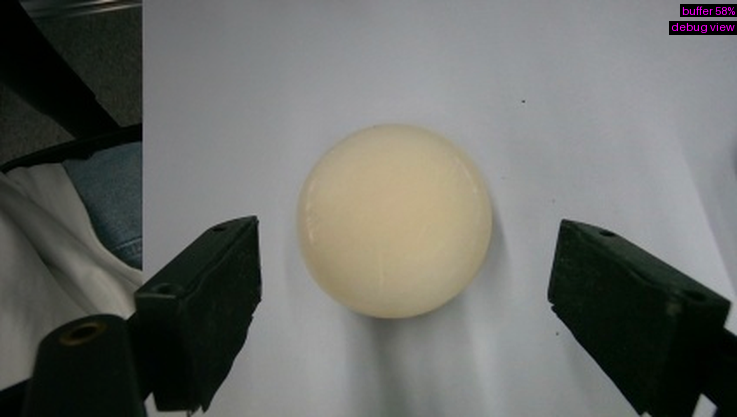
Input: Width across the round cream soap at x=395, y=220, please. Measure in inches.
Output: 2.4
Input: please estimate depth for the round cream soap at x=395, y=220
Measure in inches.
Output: 4.6
